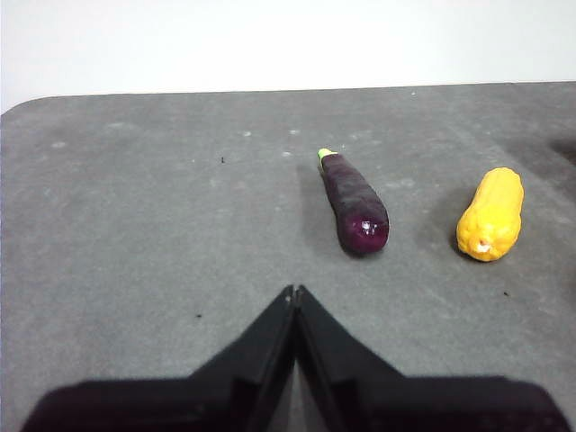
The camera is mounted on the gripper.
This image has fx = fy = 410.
Estimate how much forward motion is left before the fingertips draw even with the corn cob near [490, 213]. (in centimeters)
18.0 cm
Tell me the along-axis distance from the gripper's tips to the eggplant near [355, 201]. (in centimeters)
20.1 cm
distance left right from fingers to the eggplant near [355, 201]? (in centimeters)
4.9 cm right
In this picture, the corn cob near [490, 213] is left of the gripper or right?
Right
